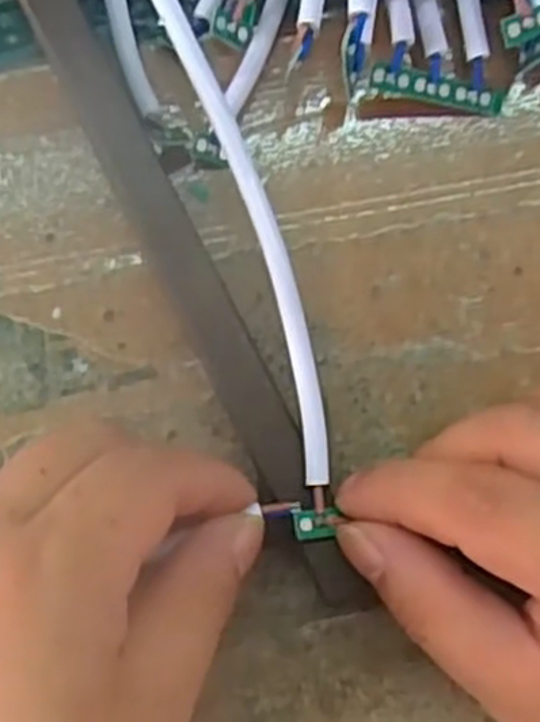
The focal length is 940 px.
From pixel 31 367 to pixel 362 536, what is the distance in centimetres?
11.0

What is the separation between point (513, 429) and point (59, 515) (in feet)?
0.38

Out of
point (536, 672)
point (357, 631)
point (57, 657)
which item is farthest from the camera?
point (357, 631)

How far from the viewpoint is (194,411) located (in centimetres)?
27.9

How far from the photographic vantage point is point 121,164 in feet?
0.87

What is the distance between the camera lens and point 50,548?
0.639 ft

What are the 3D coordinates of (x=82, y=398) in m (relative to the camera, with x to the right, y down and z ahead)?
(-0.056, 0.011, 0.277)

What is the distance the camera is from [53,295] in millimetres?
280

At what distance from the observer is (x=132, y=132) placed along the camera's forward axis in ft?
0.87

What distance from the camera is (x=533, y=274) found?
286mm

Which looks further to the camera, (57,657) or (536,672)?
(536,672)

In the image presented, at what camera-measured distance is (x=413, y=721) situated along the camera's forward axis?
272 millimetres

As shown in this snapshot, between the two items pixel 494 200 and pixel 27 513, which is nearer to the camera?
pixel 27 513

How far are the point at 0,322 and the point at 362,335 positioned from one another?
0.353 ft

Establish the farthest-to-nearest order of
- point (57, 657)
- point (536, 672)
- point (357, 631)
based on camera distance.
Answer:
point (357, 631), point (536, 672), point (57, 657)

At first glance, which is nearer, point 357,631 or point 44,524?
point 44,524

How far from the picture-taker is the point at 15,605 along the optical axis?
18.8 centimetres

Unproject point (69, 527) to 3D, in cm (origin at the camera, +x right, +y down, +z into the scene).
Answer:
(-4.4, 3.6, 20.0)

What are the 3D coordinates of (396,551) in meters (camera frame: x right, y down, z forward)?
(0.032, 0.049, 0.239)

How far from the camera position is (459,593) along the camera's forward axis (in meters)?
0.23

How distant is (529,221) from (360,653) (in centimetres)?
13.6

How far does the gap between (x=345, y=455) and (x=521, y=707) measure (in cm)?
8.6

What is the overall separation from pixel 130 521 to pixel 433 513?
0.07 meters
